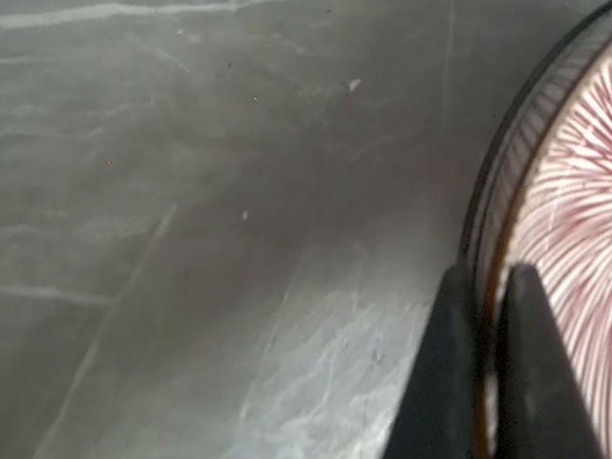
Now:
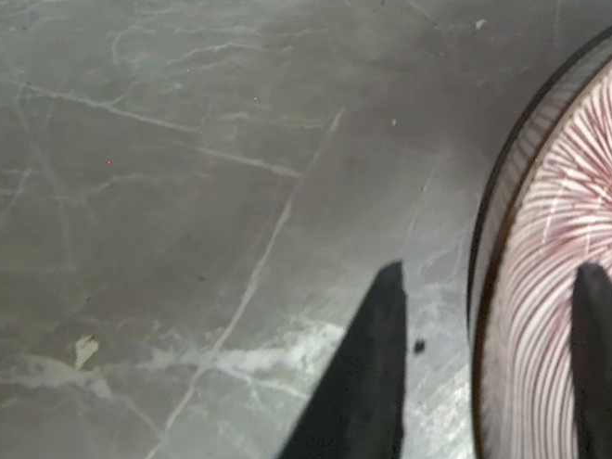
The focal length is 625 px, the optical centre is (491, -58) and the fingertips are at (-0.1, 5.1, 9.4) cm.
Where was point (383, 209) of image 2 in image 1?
[230, 331]
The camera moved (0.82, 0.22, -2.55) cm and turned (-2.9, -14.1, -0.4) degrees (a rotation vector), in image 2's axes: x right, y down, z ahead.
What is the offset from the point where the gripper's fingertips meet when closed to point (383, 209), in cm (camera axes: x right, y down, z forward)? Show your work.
In image 1: (230, 331)
Lens distortion: small
Corrected for the turn = (230, 331) rotated by (2.9, 14.1, 0.4) degrees = (399, 264)
Disparity in y = 264 - 209 = 55 px
Pixels from centre = 264 - (-58) = 322 px
Depth = (focal length * move down - pixels from centre * move ahead) / disparity = (625 * 0.22 - 322 * (-2.55)) / 55 = (137.5 - (-821.1)) / 55 = 958.6 / 55 = 17.4 cm
Right of the camera ≈ -3.0 cm
Down from the camera ≈ 6.9 cm
From the fingertips = (right, down, depth) - fingertips = (-3.0, 6.9, 17.4) - (-0.1, 5.1, 9.4) = (-2.9, 1.8, 8.0) cm
Between the fingers? no
